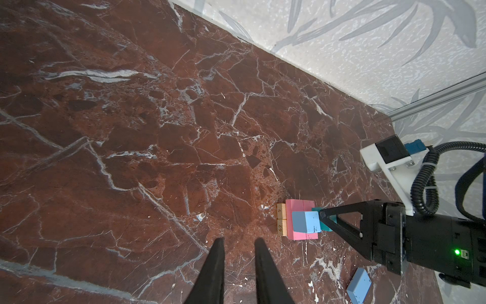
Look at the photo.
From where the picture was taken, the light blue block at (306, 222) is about 25cm away.
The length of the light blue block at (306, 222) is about 4cm.
